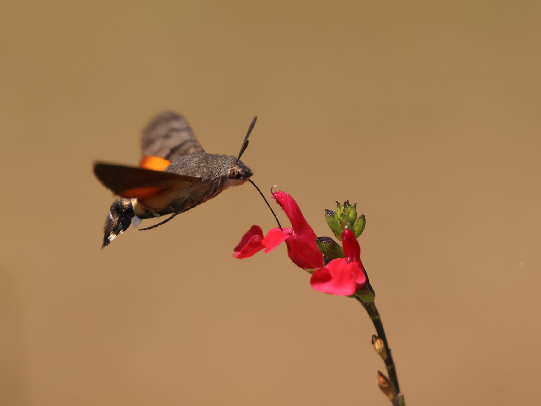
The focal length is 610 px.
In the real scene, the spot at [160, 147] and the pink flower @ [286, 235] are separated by 0.051 m, point to point.
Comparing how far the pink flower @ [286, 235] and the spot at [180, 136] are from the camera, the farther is the spot at [180, 136].
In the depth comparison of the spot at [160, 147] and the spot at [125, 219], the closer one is the spot at [125, 219].
